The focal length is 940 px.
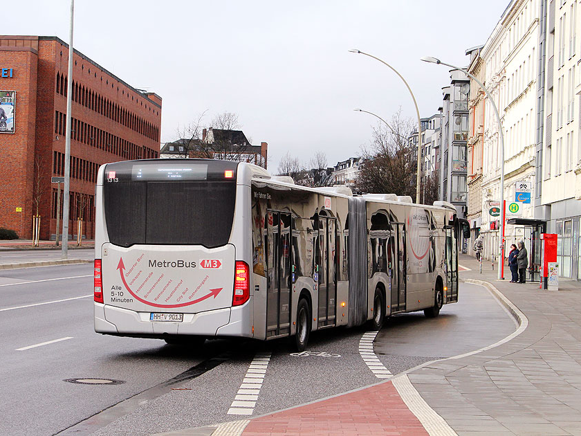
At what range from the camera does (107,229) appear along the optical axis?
43.0ft

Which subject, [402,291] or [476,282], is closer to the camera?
[402,291]

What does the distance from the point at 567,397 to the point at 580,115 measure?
32.1m

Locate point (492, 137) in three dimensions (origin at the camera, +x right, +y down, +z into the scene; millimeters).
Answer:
(16246, -6494, 75718)

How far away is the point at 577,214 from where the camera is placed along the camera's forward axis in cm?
4024

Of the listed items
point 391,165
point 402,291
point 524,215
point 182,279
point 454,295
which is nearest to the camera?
point 182,279

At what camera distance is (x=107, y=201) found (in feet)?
43.1

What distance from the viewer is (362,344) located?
15796mm

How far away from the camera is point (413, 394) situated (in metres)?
9.58

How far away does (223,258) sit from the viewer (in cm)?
1250

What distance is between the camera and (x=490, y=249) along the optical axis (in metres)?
74.1

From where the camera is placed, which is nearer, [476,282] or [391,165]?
[476,282]

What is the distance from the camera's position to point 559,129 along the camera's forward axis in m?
45.4

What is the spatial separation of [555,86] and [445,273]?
26.1 m

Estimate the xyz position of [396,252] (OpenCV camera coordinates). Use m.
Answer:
(2.21, 0.73, 19.52)

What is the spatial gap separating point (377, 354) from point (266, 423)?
672 centimetres

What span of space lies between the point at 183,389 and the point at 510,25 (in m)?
62.2

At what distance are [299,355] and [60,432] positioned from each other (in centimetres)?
647

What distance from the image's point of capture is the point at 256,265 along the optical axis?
12.7 m

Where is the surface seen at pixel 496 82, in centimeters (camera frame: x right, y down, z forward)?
(1613, -1056, 7340)

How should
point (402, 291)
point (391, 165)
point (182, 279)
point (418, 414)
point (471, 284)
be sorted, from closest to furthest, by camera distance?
point (418, 414) < point (182, 279) < point (402, 291) < point (471, 284) < point (391, 165)

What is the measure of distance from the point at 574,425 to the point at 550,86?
42392 mm

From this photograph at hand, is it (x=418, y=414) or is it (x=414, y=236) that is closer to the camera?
(x=418, y=414)
